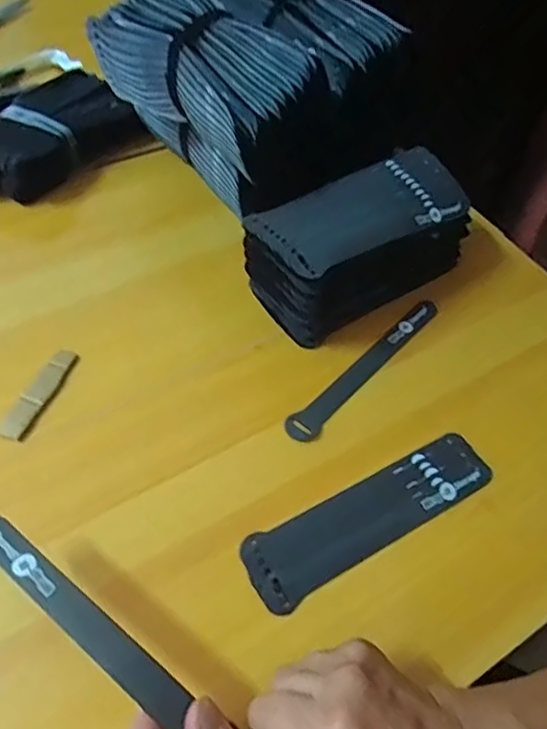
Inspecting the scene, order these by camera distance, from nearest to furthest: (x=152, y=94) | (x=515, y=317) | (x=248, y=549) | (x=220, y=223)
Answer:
(x=248, y=549) → (x=152, y=94) → (x=220, y=223) → (x=515, y=317)

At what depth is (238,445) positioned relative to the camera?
468mm

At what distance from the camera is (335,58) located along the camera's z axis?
507 mm

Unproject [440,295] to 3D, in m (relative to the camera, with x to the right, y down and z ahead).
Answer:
(0.200, -0.082, 0.686)

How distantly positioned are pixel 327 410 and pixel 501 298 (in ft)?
0.942

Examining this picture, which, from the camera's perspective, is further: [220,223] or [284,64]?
[220,223]

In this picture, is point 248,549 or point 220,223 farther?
point 220,223

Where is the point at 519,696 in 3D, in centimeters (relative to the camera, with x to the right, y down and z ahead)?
(13.2, 17.8, 30.8)

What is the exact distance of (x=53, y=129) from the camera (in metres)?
0.590

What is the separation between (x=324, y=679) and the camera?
288mm

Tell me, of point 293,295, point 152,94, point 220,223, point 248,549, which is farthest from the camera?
point 220,223

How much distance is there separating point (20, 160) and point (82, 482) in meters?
0.328

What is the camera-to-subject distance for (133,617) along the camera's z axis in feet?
1.223

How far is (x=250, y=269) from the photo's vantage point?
505 millimetres

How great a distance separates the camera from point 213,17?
0.485 metres

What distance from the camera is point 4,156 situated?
0.555 metres

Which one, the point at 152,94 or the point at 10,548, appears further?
the point at 152,94

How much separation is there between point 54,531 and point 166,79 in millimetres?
387

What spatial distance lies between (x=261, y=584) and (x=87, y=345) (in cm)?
25.4

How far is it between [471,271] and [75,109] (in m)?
0.523

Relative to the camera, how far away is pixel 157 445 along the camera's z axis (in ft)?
1.499

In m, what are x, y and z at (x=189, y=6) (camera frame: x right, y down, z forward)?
(-0.072, -0.307, 0.492)

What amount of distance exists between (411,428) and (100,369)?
451mm
